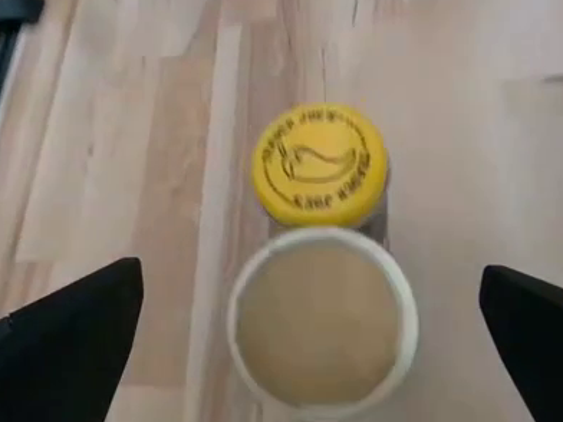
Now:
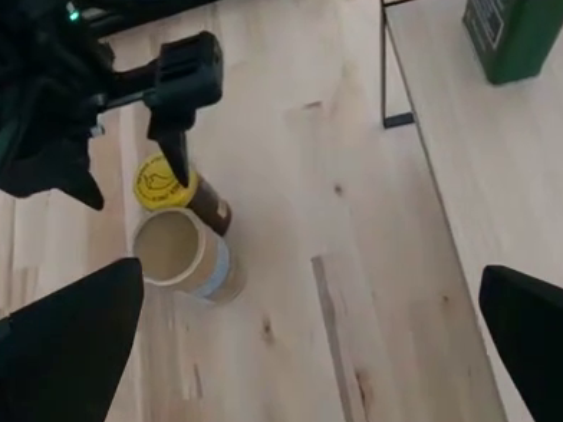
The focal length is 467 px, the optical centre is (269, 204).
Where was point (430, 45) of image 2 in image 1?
out of view
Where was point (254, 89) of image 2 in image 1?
[448, 40]
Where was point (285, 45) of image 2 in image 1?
out of view
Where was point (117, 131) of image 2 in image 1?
[208, 75]
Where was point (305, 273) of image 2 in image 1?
hidden
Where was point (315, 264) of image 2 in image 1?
hidden
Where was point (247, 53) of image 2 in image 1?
out of view
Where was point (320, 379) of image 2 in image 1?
out of view
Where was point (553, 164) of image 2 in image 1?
out of view
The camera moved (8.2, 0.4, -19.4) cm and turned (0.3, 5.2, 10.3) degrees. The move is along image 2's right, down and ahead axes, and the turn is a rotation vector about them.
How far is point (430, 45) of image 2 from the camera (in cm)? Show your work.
Same point in image 1: out of view, so can't triangulate
Depth by eye ≈ 30.1 cm
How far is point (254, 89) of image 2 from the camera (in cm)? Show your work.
Same point in image 1: (448, 40)
Lens distortion: small
Without the rotation = (448, 40) rotated by (-0.3, -5.2, -10.3) degrees = (370, 22)
Disparity in x = 370 - 254 = 116 px
Pixels from centre = 370 - 269 = 101 px
Depth = (focal length · move right - pixels from centre · move ahead) / disparity = (467 · 8.2 - 101 · (-19.4)) / 116 = (3829.4 - (-1959.4)) / 116 = 5788.8 / 116 = 49.9 cm
